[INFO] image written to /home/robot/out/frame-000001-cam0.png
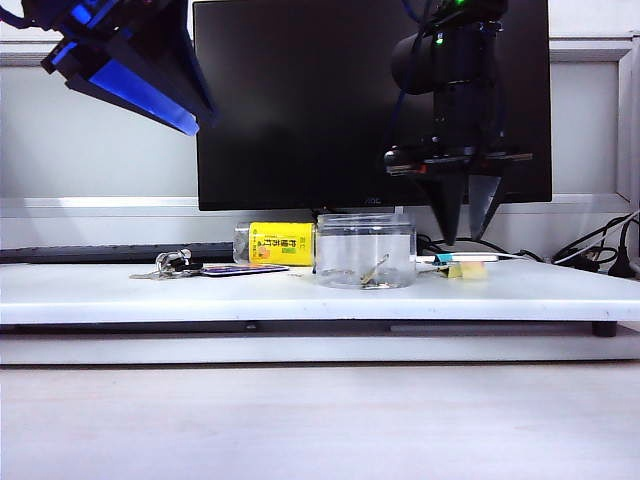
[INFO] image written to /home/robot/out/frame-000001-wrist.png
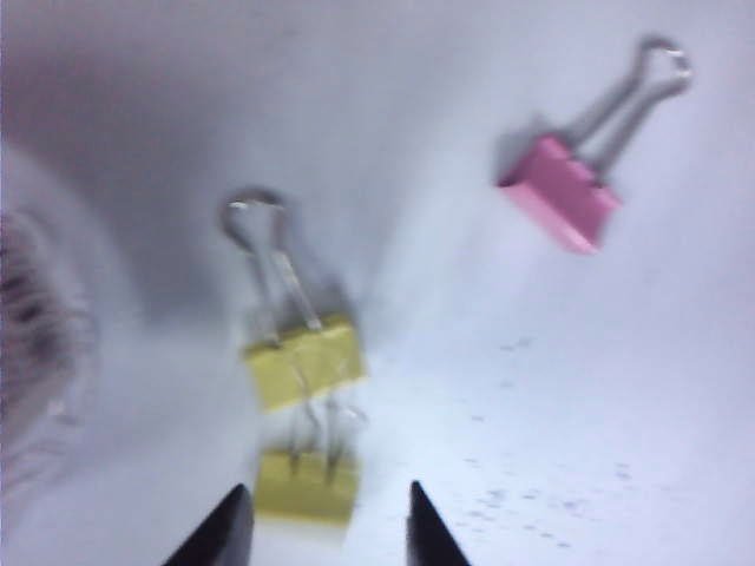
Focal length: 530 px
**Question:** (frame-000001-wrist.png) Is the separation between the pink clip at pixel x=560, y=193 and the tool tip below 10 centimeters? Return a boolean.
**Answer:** true

